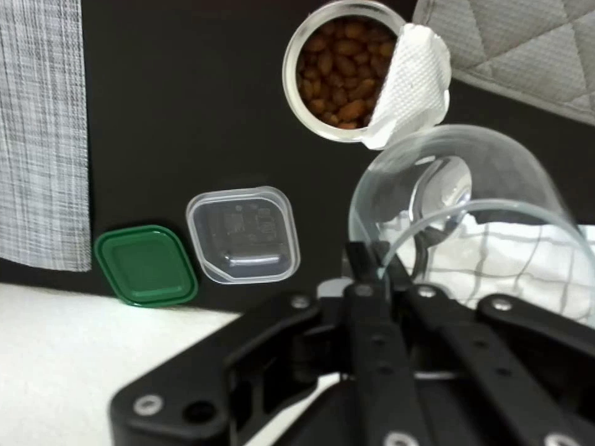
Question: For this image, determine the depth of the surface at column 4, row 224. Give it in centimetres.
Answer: 43.6

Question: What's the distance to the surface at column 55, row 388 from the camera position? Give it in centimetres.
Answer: 42.6

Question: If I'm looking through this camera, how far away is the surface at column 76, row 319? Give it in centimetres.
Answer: 46.6

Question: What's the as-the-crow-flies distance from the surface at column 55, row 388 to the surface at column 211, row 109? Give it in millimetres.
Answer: 303

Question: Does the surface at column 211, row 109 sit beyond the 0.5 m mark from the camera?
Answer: no

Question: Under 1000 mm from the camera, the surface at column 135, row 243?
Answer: yes

